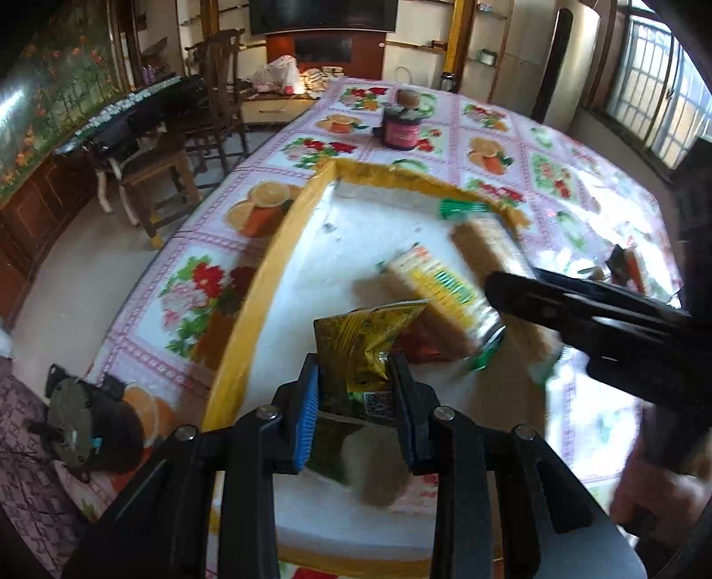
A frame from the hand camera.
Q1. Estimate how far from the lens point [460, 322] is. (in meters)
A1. 0.177 meters

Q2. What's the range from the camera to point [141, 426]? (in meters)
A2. 0.132 meters

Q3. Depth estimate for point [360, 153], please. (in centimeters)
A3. 33.8 centimeters

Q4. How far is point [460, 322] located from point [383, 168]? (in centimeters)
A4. 16.1 centimeters

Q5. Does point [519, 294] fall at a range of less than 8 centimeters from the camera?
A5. no

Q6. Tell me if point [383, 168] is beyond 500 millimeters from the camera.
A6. no

